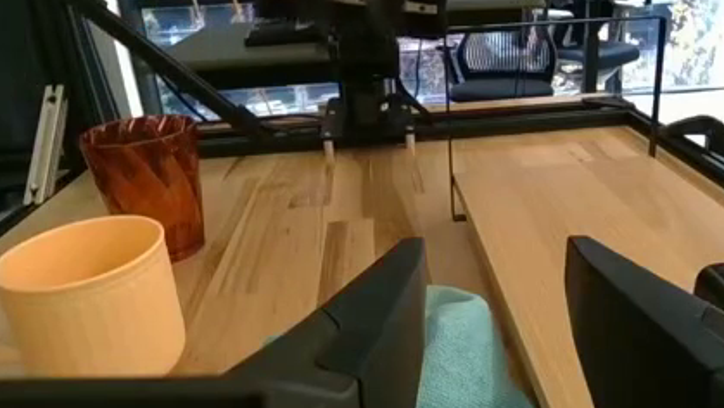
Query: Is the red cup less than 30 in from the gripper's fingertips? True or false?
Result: True
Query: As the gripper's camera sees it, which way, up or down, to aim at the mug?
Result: Down
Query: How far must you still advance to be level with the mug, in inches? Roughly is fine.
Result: Approx. 6 in
